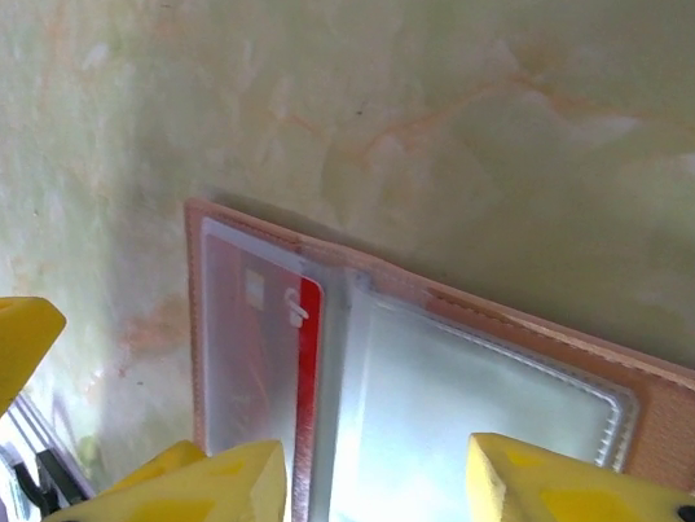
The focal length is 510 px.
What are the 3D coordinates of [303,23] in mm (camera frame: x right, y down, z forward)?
(-11, -60, 129)

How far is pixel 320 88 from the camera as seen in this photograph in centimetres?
12.9

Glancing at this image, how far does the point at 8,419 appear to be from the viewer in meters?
0.51

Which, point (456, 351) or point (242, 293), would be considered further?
point (242, 293)

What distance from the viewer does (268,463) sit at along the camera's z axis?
3.24 inches

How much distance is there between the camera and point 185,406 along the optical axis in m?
0.22

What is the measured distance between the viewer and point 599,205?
0.09 meters

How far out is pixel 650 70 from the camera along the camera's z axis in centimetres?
7.7

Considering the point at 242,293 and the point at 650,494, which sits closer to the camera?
the point at 650,494

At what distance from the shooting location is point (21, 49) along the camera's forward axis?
0.935 ft

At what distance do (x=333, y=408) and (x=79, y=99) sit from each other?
0.20 metres

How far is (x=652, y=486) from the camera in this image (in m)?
0.07

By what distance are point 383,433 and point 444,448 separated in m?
0.02

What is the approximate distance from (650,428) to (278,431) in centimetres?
11.2

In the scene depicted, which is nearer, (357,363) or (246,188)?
(357,363)

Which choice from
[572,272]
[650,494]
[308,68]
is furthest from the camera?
[308,68]

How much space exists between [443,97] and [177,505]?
88 millimetres

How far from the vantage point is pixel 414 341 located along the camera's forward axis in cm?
11.8

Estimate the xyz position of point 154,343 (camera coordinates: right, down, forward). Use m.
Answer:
(-0.087, 0.037, 0.230)

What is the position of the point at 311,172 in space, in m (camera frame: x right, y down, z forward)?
(-0.010, -0.024, 0.137)

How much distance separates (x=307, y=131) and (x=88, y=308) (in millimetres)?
211

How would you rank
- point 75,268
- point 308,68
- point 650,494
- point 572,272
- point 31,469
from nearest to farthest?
point 650,494 < point 572,272 < point 308,68 < point 75,268 < point 31,469

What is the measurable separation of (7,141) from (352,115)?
31.5 cm
